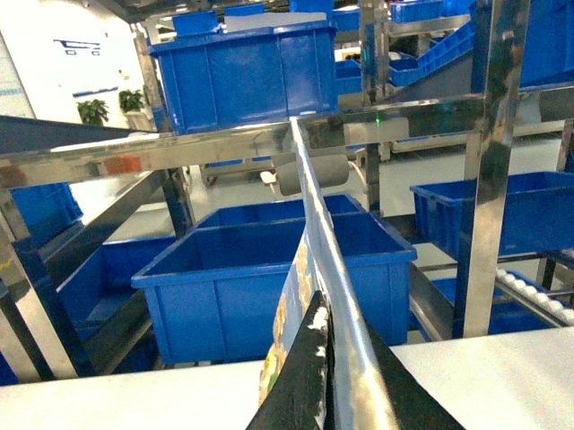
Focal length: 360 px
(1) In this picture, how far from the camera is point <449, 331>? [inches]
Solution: 25.0 inches
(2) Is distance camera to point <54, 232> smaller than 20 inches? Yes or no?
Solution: no
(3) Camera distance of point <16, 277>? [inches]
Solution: 19.8 inches
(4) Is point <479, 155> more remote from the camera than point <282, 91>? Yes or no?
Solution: no
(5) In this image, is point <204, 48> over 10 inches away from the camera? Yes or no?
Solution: yes
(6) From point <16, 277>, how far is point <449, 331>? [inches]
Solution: 27.1 inches
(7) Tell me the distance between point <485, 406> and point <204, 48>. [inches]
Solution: 27.7 inches
